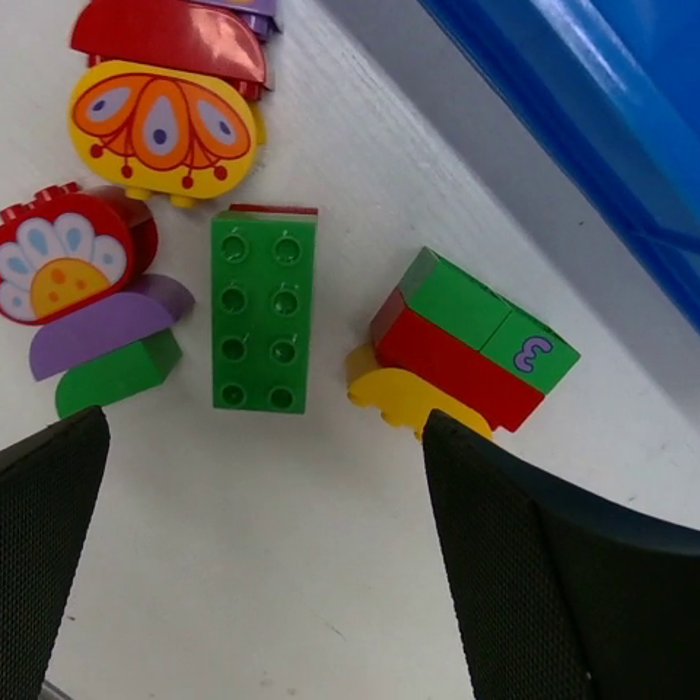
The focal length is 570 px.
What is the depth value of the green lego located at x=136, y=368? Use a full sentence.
The distance between the lens and the green lego located at x=136, y=368 is 219 millimeters.
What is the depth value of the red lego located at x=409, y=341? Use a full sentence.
The distance between the lens and the red lego located at x=409, y=341 is 207 millimeters.
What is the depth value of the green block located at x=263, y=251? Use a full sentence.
The distance between the lens and the green block located at x=263, y=251 is 173 millimeters.
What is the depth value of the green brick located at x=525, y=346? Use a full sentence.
The distance between the lens and the green brick located at x=525, y=346 is 204 millimeters.
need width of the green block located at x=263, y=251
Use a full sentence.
A gripper closing on the green block located at x=263, y=251 needs an opening of about 31 millimeters.
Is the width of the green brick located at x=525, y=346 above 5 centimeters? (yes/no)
No.
